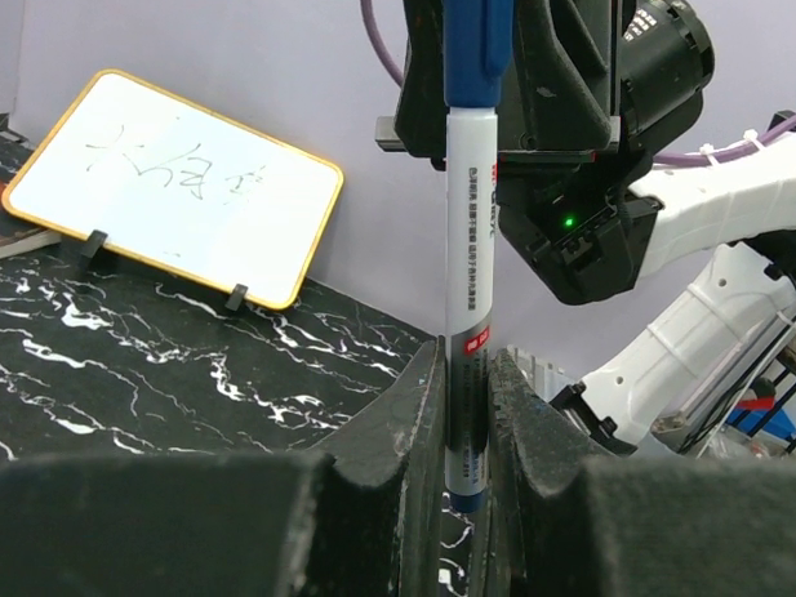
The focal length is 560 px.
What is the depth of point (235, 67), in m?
0.683
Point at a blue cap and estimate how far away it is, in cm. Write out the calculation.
Pixel: (477, 30)
Edge pixels: (443, 43), (511, 43)
Apparent size = 511 - 443 = 68 px
True size ~ 1.2 cm
Distance from the camera = focal length * true size / apparent size = 560 * 1.2 / 68 = 9.9 cm
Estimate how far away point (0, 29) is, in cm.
66.7
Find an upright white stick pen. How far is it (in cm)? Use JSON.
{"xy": [470, 236], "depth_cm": 11.5}
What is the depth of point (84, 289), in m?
0.542
